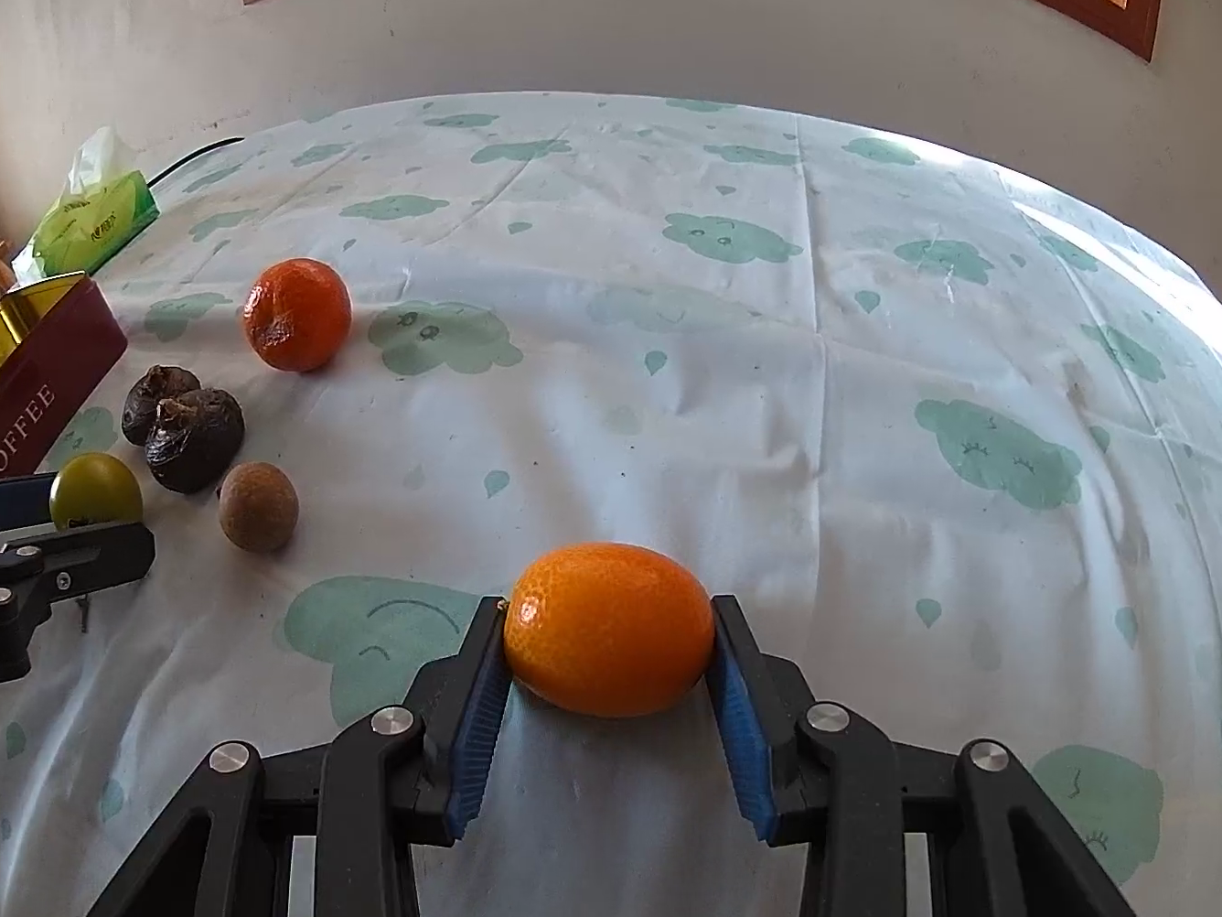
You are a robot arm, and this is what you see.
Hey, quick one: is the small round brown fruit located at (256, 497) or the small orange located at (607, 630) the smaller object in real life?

The small round brown fruit.

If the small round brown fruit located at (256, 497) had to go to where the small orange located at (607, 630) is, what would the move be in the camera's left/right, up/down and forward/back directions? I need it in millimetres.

Right: 95 millimetres, down: 21 millimetres, back: 34 millimetres.

